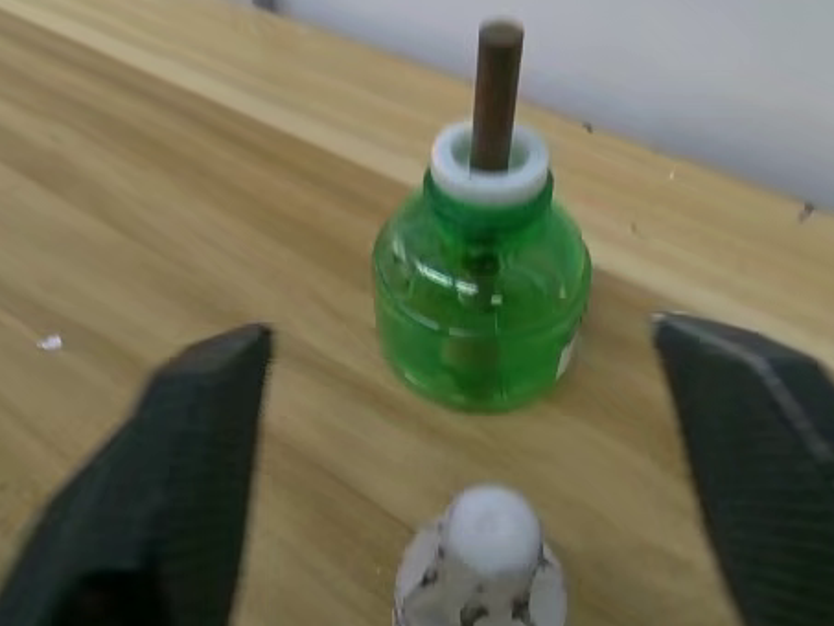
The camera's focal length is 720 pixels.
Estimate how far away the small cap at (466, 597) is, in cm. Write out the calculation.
True size: about 2.5 cm
Edge pixels: (394, 597), (566, 597)
Size in pixels = 566 - 394 = 172 px
Distance from the camera = focal length * true size / size in pixels = 720 * 2.5 / 172 = 10.5 cm
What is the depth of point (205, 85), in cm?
22.6
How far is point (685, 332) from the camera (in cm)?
8.5
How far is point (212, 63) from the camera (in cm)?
23.6
